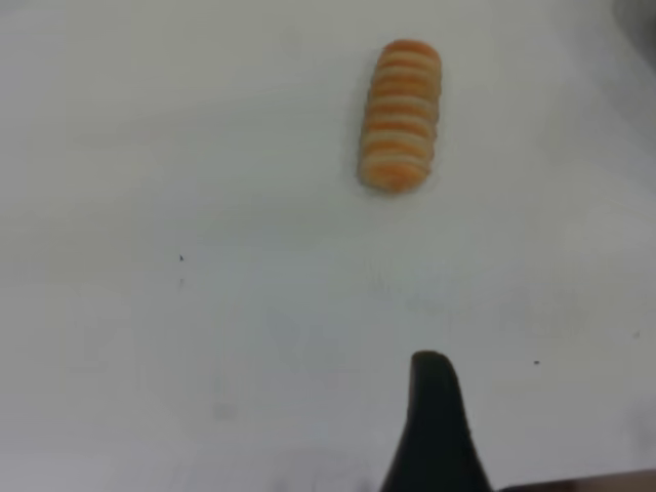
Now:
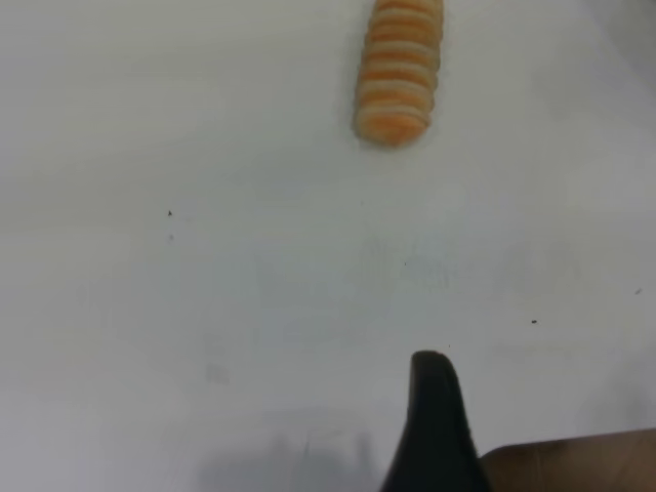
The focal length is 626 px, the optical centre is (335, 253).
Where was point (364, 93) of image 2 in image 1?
[367, 144]
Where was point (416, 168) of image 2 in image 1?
[419, 214]
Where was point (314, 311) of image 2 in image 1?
[321, 352]
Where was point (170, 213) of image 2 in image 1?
[181, 258]
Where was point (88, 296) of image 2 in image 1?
[102, 340]
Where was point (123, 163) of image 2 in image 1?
[138, 212]
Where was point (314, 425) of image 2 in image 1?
[322, 467]
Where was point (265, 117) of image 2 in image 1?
[274, 167]
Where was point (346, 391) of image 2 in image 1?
[354, 431]
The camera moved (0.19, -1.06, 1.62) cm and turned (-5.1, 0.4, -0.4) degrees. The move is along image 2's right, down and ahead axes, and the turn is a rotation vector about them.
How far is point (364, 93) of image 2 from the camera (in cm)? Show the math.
In image 1: (367, 144)
Lens distortion: small
Without the rotation = (367, 144) rotated by (5.1, -0.4, 0.4) degrees = (364, 86)
Shift in y = 86 - 93 = -7 px, too small to triangulate
Estimated depth: about 50.4 cm
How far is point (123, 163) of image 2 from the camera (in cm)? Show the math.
In image 1: (138, 212)
Lens distortion: small
Without the rotation = (138, 212) rotated by (5.1, -0.4, 0.4) degrees = (132, 154)
Shift in x = 132 - 123 = 9 px, too small to triangulate
Estimated depth: about 52.1 cm
